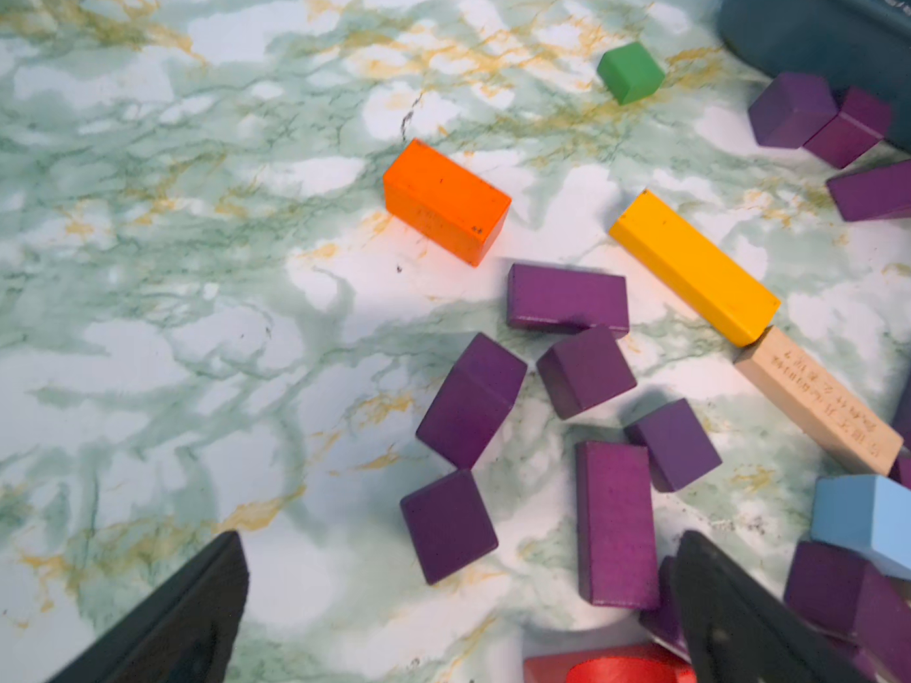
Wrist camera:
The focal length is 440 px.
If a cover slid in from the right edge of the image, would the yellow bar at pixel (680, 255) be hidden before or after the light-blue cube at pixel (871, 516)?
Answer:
After
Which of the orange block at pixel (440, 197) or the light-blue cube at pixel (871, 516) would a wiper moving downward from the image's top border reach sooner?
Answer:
The orange block
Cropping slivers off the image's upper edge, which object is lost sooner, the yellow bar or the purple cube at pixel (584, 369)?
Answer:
The yellow bar
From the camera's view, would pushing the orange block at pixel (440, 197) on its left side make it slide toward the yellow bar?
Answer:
Yes
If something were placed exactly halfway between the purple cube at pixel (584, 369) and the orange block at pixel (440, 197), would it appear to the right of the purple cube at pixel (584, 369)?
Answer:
No
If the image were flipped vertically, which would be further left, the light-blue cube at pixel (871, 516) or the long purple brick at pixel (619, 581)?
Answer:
The long purple brick
